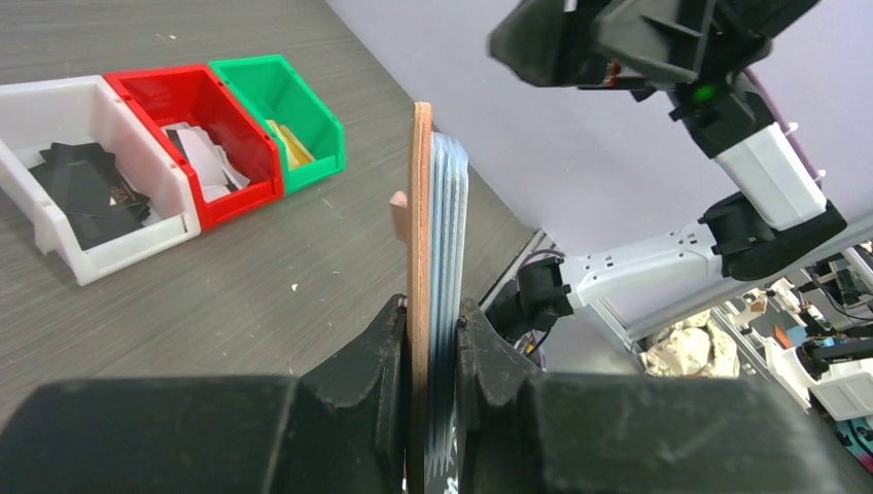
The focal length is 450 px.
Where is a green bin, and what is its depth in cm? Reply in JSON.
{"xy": [274, 93], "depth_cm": 64.9}
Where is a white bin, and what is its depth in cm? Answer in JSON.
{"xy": [68, 110], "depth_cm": 44.0}
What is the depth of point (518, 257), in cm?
86.3
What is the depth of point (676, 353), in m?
0.895
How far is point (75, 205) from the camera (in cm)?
43.1
